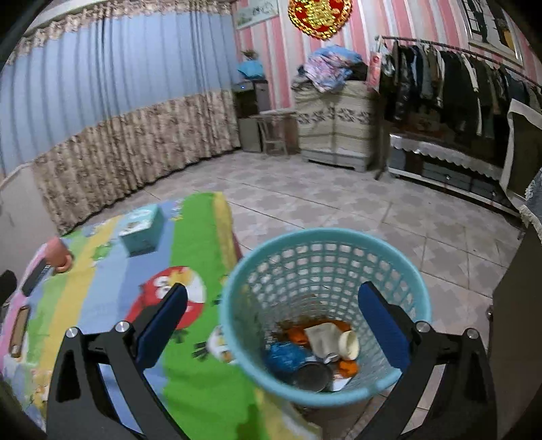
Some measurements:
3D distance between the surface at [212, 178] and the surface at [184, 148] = 0.8 m
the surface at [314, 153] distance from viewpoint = 2.1 m
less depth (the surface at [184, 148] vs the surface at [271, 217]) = The surface at [271, 217]
